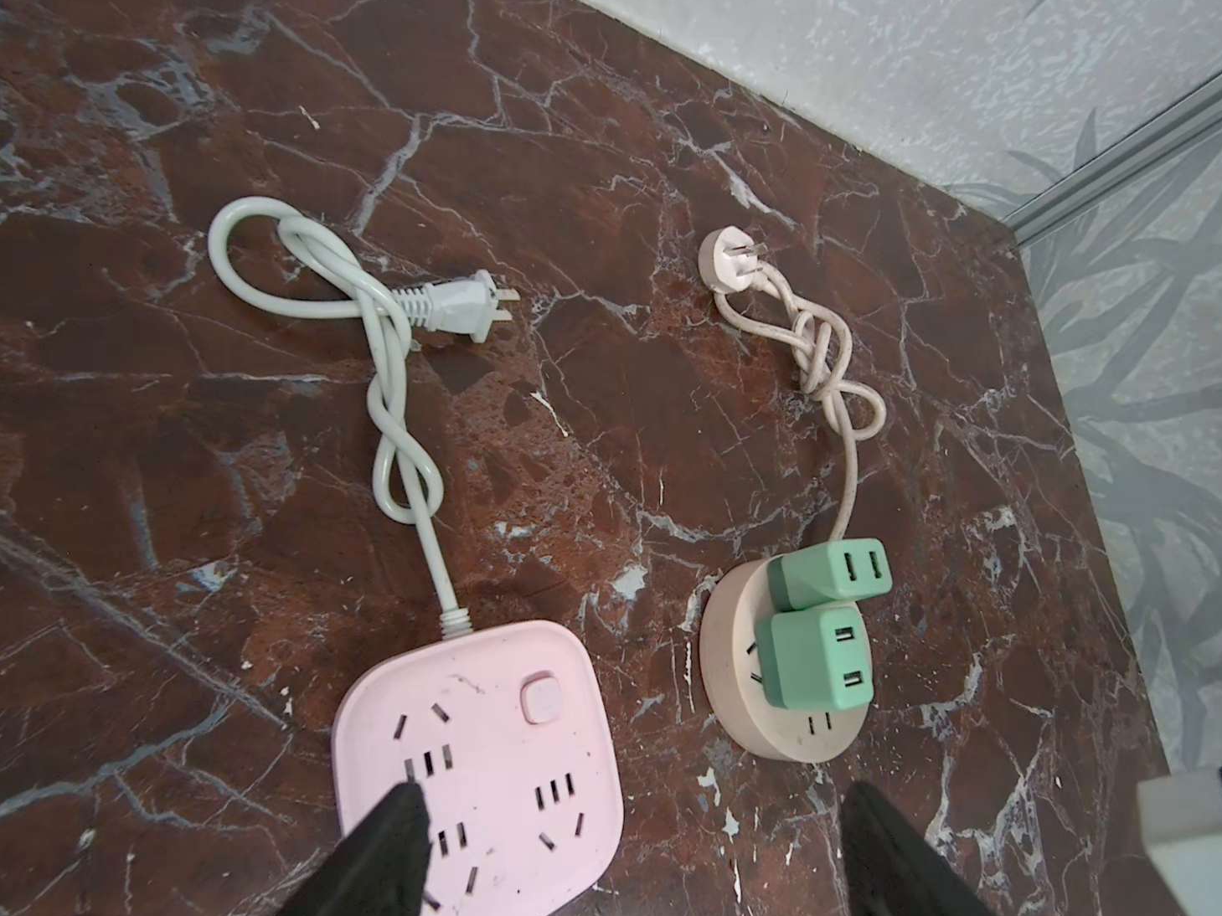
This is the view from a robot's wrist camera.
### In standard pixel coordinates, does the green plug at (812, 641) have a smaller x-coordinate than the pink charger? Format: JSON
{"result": "no"}

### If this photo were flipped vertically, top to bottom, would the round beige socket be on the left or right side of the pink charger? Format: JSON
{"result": "right"}

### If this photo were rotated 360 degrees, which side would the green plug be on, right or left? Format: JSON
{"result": "right"}

